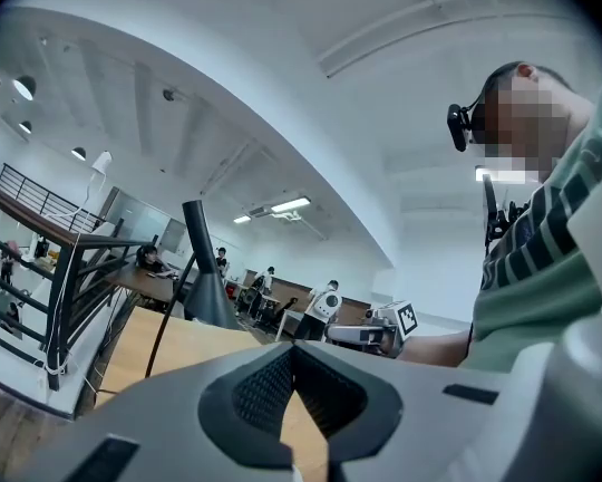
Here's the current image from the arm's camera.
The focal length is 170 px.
Input: I'd like the distance from the camera to the spot at 318,107. Give it in feet.
Output: 4.7 feet
Input: Depth estimate for the spot at 173,155, please. Give it in feet.
Output: 12.4 feet
Input: For the log: distance between the spot at 196,173 and the spot at 197,111? Give it in feet.
Output: 7.6 feet
Input: Checking: how far is the spot at 197,111 from my camera right now? Give it in feet.
Output: 8.0 feet
Input: What is the direct line distance between the spot at 173,155 and the spot at 352,219? Give it in feet.
Output: 16.6 feet
Input: Next: depth of the spot at 323,167 minus depth of the spot at 224,352. Give it in feet.
Output: 2.4 feet
